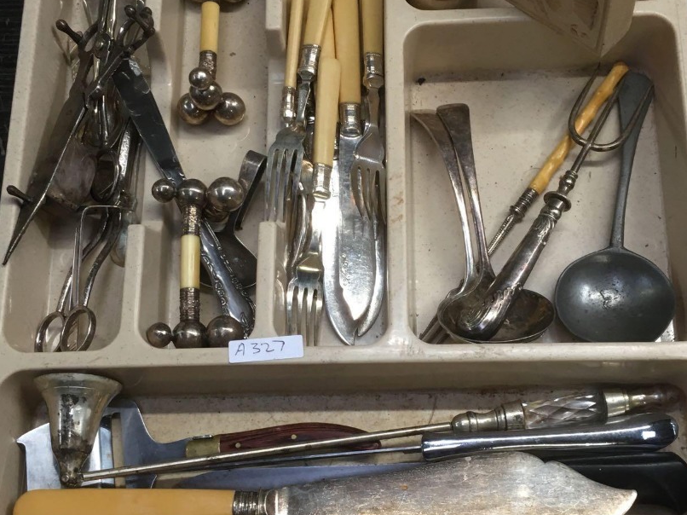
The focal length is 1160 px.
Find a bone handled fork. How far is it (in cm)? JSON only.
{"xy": [319, 198], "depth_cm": 62.8}
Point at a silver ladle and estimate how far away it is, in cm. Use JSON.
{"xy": [617, 270], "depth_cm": 62.4}
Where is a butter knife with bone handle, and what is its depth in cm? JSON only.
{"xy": [363, 506], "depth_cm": 56.0}
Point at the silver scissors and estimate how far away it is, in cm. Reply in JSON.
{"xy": [76, 298], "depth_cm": 63.2}
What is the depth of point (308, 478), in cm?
57.8
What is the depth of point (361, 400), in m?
0.62
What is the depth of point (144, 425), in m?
0.61
